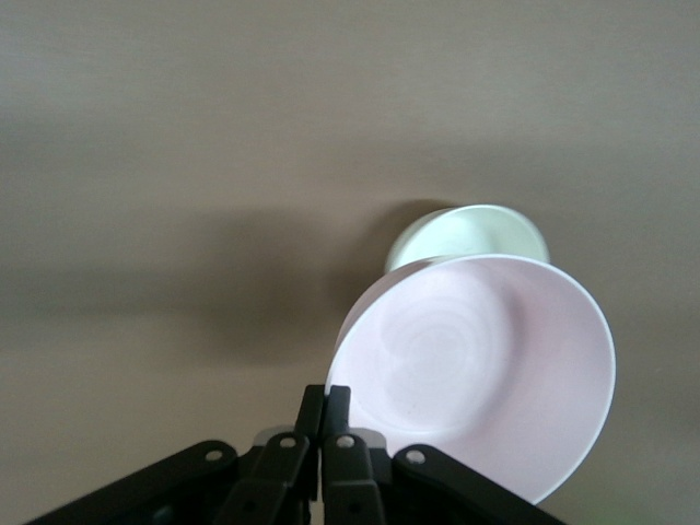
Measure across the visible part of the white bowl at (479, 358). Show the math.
True size ≈ 11.2 cm
Opposite edges: (352, 318), (609, 407)
Size in the image = sqrt((609 - 352)^2 + (407 - 318)^2) = 272 px
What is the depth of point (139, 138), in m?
0.259
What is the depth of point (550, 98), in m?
0.302
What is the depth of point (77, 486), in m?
0.321
